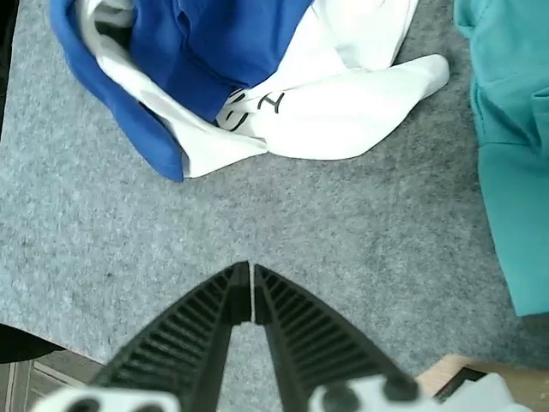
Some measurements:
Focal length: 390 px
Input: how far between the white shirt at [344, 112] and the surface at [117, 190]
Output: approximately 21.3 centimeters
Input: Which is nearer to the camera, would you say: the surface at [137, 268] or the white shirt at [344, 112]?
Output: the white shirt at [344, 112]
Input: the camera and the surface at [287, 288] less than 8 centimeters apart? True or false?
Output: false
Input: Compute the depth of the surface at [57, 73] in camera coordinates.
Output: approximately 36.3 centimeters
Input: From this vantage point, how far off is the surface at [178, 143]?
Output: approximately 27.8 centimeters
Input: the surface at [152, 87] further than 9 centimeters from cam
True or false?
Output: true
